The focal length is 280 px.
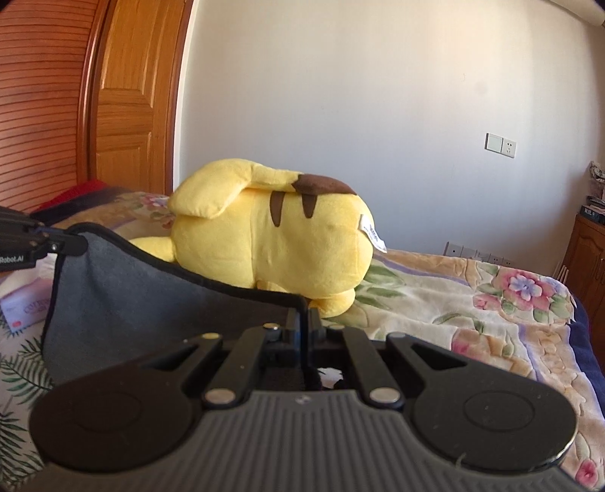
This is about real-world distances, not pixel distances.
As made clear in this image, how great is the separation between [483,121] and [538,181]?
1.371 feet

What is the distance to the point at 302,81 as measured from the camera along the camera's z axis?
128.1cm

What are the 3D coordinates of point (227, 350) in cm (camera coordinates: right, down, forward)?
(-2.4, 3.2, 8.1)

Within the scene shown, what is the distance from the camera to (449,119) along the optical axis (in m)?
1.10

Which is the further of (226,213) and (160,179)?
(160,179)

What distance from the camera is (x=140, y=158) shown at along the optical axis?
1.41 m

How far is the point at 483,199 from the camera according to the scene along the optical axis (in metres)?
1.16

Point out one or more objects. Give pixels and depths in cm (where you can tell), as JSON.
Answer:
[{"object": "floral bedspread", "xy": [473, 303], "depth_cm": 50.5}, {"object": "tissue box", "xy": [27, 307]}, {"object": "towel", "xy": [151, 299], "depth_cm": 19.3}]

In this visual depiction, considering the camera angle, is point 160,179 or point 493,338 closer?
point 493,338

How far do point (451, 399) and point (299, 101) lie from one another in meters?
1.51

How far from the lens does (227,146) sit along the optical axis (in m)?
1.56

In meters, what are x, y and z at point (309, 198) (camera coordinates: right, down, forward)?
(0.008, -0.081, 0.447)

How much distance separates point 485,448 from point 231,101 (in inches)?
68.45

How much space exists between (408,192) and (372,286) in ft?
3.00

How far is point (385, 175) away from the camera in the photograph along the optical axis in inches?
51.55

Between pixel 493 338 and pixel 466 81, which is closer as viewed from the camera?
pixel 493 338

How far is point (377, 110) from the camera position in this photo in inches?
47.76

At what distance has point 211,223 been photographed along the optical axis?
1.487ft
